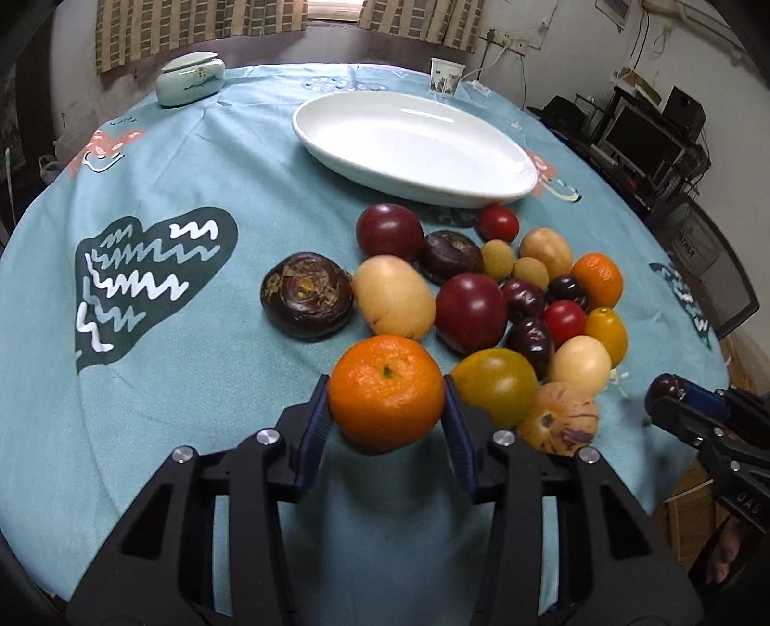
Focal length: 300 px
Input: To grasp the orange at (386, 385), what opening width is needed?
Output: 4.3 cm.
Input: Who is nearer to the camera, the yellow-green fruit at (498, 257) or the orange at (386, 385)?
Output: The orange.
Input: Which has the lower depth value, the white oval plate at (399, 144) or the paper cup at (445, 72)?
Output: The white oval plate.
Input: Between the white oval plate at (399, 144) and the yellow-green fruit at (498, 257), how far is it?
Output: 18.3 cm.
